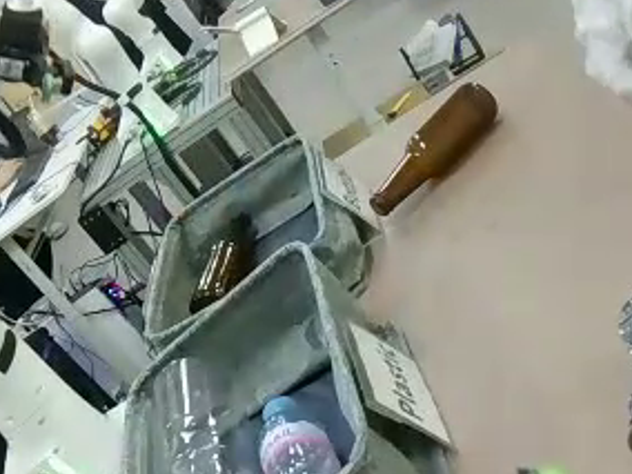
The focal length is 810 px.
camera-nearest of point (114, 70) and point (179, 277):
Point (179, 277).
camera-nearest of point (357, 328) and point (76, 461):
Point (357, 328).
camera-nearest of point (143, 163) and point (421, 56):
Point (143, 163).
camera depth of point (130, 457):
63.1 cm.
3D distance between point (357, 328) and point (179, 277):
40.7 cm.
